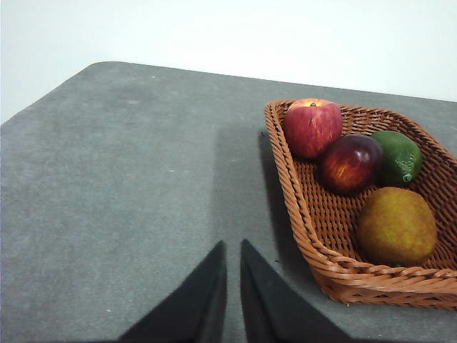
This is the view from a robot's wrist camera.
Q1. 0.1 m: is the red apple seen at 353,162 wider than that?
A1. No

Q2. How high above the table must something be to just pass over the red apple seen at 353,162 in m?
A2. Its top is 0.068 m up.

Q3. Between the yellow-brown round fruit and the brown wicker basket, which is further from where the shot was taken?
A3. I think the brown wicker basket.

